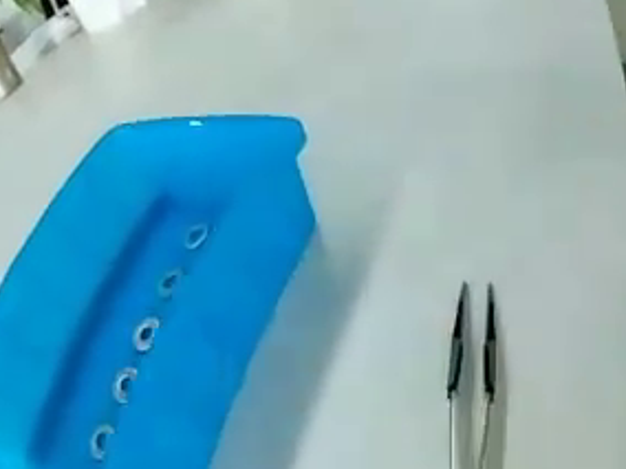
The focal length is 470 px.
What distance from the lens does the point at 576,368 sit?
0.449ft

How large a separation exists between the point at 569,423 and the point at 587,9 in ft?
1.093

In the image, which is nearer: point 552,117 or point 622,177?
point 622,177

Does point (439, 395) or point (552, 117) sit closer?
point (439, 395)

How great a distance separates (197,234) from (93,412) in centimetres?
9.7

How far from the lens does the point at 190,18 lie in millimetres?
470

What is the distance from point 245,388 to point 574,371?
0.123m

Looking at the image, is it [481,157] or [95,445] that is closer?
[95,445]

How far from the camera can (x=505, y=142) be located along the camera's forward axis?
0.709 ft

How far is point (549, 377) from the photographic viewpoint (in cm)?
13.8

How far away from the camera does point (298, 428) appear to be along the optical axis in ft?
0.510

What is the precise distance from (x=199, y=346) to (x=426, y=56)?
231 millimetres

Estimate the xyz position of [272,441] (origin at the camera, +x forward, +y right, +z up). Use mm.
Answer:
(156, -18, -72)

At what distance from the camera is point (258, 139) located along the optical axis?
18.7 centimetres

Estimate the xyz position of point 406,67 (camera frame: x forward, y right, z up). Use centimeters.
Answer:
(28.1, 5.1, 10.8)

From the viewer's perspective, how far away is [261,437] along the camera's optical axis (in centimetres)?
15.8

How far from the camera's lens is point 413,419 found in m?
0.145
